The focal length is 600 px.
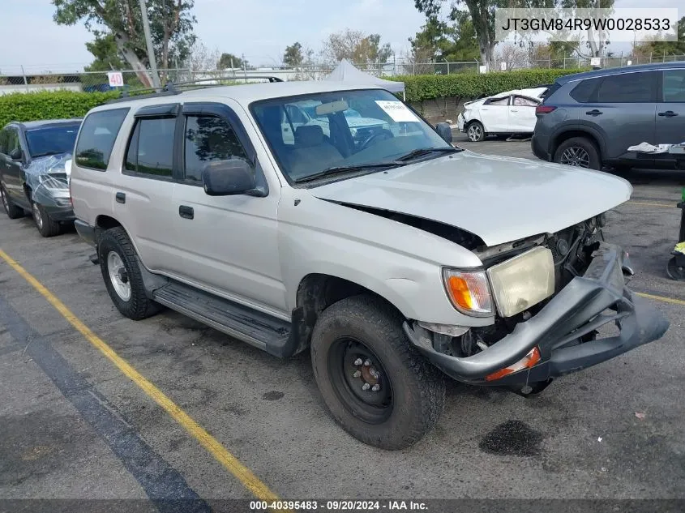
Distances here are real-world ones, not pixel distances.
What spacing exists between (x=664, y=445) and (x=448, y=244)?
5.34 feet

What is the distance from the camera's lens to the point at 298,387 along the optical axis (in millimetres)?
4129

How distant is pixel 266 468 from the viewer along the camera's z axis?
10.7ft

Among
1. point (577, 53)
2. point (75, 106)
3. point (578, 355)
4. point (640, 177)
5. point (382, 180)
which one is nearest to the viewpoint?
point (578, 355)

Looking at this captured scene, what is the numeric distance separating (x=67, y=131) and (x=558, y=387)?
926 cm

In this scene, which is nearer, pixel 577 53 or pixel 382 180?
pixel 382 180

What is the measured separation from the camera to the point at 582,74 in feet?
31.5

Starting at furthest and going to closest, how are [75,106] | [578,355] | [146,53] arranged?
1. [146,53]
2. [75,106]
3. [578,355]

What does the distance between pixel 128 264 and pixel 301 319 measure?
226 cm

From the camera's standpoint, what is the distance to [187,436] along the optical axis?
3.63 m

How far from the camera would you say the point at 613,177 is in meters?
3.71

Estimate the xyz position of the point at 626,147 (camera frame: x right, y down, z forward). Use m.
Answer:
(4.26, -1.64, 8.99)

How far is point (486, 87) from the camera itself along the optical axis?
28094mm

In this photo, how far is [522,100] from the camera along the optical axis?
18.0m

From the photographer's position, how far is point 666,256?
614 cm

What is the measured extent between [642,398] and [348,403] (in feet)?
5.83

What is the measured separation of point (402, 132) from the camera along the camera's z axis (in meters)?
4.36

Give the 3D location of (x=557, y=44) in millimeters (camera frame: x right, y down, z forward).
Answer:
(21268, -20947, 59281)

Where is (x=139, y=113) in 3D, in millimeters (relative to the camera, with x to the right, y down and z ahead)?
(-1671, -1172, 4918)

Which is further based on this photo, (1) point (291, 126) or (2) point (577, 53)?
(2) point (577, 53)

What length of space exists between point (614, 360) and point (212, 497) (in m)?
2.78

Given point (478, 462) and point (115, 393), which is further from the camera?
point (115, 393)

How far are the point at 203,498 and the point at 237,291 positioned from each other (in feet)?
4.69
